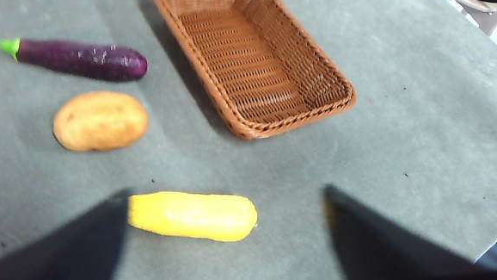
Is the corn seen at (x=193, y=215) located on the left relative to the gripper in this image? Format: JSON
Answer:
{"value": true}
In the end effector frame, what up/down move lines me up with the corn seen at (x=193, y=215), in m? Format: JSON Count down as positive.
Answer:
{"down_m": 0.142}
what depth is the corn seen at (x=193, y=215) at
Report lengths in m. Format: JSON
Answer:
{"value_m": 0.367}
